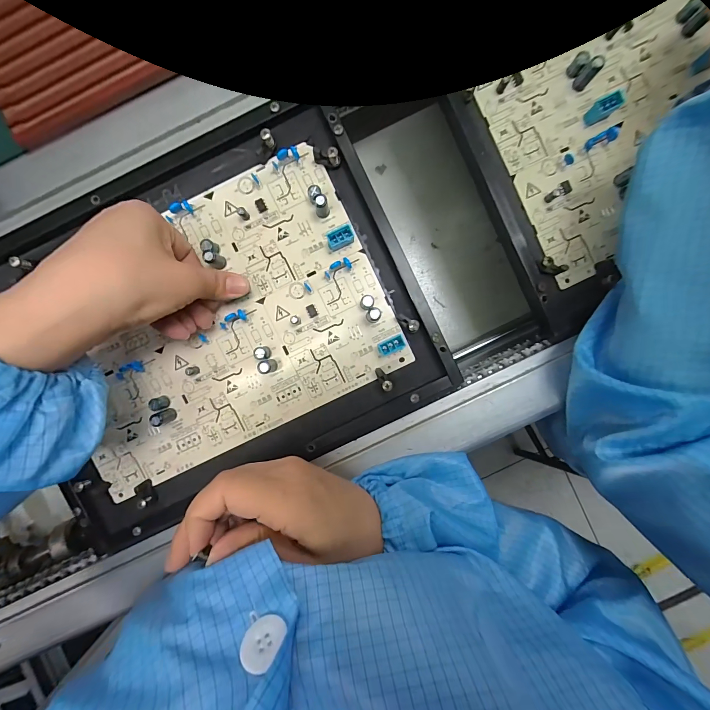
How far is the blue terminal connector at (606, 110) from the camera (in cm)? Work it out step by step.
Edges: (584, 124), (623, 91)
Real size ~ 3.8 cm
Size in the image = sqrt((623 - 584)**2 + (124 - 91)**2) = 51 px
Focal length ~ 330 px
Distance from the camera = focal length * real size / size in the image = 330 * 3.8 / 51 = 24.6 cm
